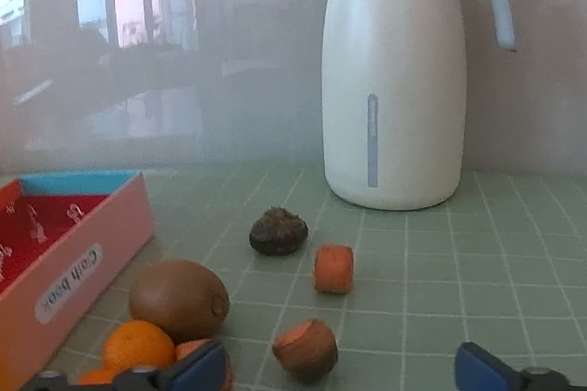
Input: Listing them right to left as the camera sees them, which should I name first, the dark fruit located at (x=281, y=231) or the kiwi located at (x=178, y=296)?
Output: the dark fruit
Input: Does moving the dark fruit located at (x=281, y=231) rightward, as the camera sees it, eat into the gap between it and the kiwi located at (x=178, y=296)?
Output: no
